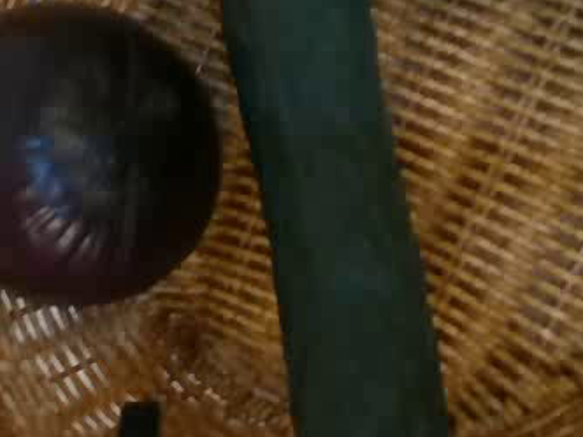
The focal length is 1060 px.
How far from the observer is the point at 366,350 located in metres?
0.254

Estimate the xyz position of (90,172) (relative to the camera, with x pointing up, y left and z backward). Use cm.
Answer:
(1.1, 4.9, -25.7)

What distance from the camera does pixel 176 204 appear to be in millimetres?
271

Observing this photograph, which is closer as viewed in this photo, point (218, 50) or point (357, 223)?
point (357, 223)

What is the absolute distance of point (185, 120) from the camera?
0.272 meters

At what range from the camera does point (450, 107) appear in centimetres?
30.3

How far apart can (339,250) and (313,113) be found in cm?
3.6

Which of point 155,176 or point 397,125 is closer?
point 155,176

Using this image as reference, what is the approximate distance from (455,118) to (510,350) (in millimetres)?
66

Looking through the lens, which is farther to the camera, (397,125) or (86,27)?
(397,125)

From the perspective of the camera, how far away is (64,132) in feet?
0.841

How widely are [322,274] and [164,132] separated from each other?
2.11 inches

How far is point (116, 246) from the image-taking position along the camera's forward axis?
0.870 ft

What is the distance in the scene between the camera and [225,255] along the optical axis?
0.318 metres

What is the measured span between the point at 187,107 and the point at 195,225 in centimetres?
3.2

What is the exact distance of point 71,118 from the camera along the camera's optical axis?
0.257m

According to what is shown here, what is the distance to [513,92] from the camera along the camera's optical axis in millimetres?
299

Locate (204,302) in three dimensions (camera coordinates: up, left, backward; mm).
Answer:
(-26, 26, -319)

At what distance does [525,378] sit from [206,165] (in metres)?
0.105

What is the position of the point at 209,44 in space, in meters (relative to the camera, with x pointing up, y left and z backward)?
(0.052, 0.025, -0.319)

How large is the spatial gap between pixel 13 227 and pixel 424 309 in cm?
10.3
